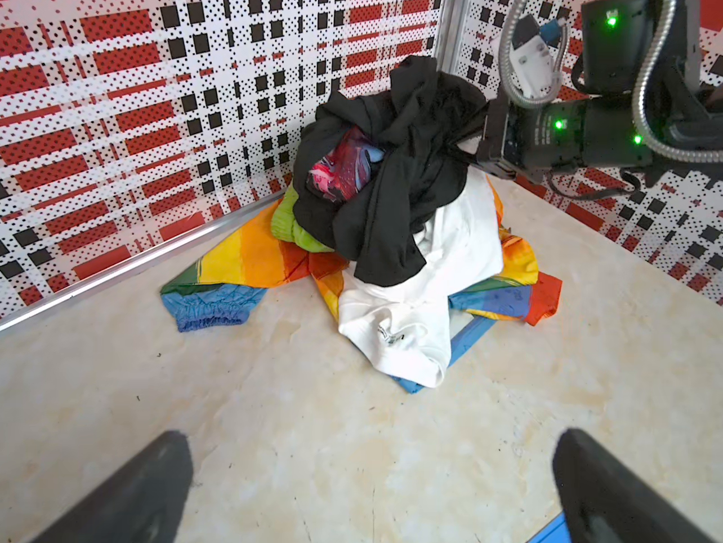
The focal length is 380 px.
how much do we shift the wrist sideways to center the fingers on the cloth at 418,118 Something like 6 cm to the right.
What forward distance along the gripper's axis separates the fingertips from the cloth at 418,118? 36 cm from the fingertips.
